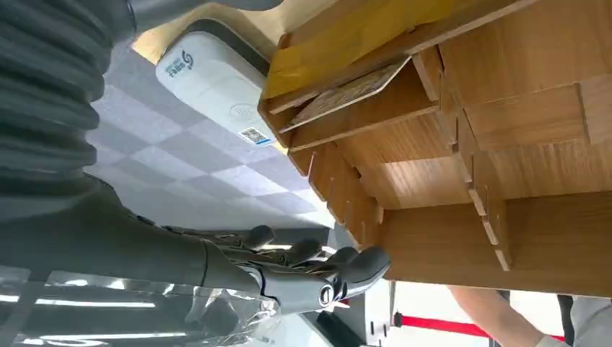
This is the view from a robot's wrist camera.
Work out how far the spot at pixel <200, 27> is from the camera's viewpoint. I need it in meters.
0.212

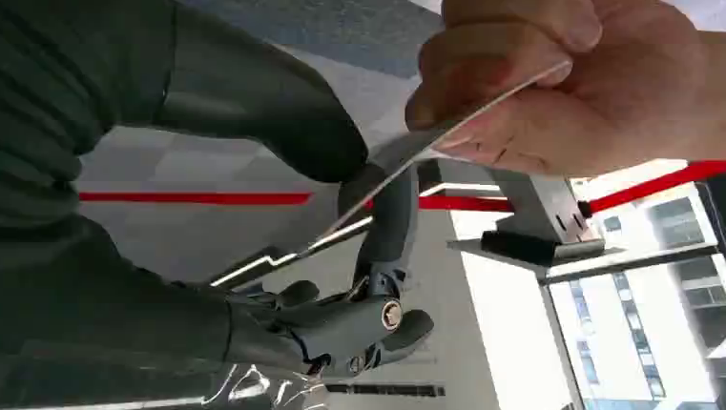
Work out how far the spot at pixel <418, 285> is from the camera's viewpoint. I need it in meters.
3.211

